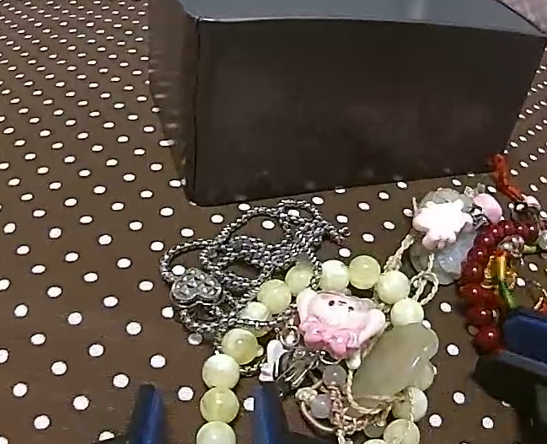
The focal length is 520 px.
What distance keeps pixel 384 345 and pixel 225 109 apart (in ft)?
0.27

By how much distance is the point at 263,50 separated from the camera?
0.14m

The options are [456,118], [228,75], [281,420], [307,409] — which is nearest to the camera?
[281,420]

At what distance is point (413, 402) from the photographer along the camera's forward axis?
0.402 feet

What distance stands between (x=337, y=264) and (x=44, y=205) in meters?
0.10

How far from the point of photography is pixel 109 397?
12.0cm

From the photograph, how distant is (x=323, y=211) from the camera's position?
0.597ft

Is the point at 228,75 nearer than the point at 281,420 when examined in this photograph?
No

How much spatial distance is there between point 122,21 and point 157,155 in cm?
14.0

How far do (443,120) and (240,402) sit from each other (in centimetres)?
12.5

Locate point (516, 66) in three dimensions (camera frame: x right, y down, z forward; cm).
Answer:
(9.3, -6.0, 17.8)

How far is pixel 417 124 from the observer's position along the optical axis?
7.17 inches

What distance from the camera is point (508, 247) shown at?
154mm

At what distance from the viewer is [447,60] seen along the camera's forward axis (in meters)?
0.17

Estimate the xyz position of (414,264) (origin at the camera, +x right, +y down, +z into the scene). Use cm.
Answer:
(4.7, 1.3, 16.9)

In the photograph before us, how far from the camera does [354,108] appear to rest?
0.17 m

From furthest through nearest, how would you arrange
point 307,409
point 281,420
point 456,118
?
point 456,118 → point 307,409 → point 281,420

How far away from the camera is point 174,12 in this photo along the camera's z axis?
0.15 metres

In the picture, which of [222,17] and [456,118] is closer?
[222,17]

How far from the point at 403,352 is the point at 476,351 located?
1.55 inches

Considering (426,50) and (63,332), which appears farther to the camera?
(426,50)

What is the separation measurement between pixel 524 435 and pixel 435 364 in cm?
3.5

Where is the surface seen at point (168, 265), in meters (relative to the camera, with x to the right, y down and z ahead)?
(-0.031, 0.013, 0.153)
